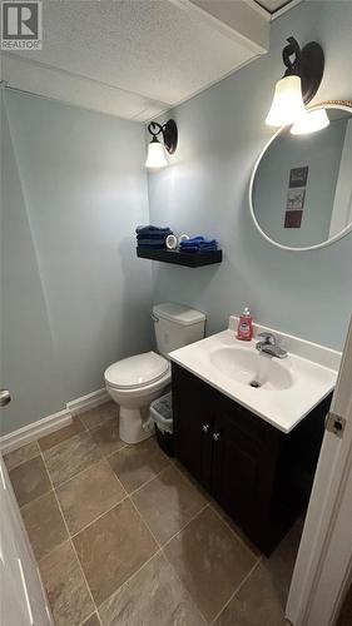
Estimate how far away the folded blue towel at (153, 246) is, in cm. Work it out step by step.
Edges: (136, 246), (166, 245)
True span ≈ 19.7 cm
Apparent span = √((166 − 136)² + (246 − 245)²) = 30 px
Focal length ≈ 260 px
Distance from the camera = focal length × true span / apparent span = 260 × 19.7 / 30 = 170.7 cm
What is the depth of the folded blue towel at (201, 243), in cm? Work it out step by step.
Edges: (179, 243), (218, 243)
True span ≈ 21.7 cm
Apparent span = 218 − 179 = 39 px
Distance from the camera = focal length × true span / apparent span = 260 × 21.7 / 39 = 144.7 cm
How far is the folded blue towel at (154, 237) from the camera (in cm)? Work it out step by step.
Edges: (136, 237), (167, 236)
True span ≈ 20.7 cm
Apparent span = √((167 − 136)² + (237 − 236)²) = 31 px
Distance from the camera = focal length × true span / apparent span = 260 × 20.7 / 31 = 173.6 cm
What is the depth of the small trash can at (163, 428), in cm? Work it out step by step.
Edges: (167, 392), (169, 456)
True span ≈ 39.3 cm
Apparent span = √((169 − 167)² + (456 − 392)²) = 64 px
Distance from the camera = focal length × true span / apparent span = 260 × 39.3 / 64 = 159.7 cm
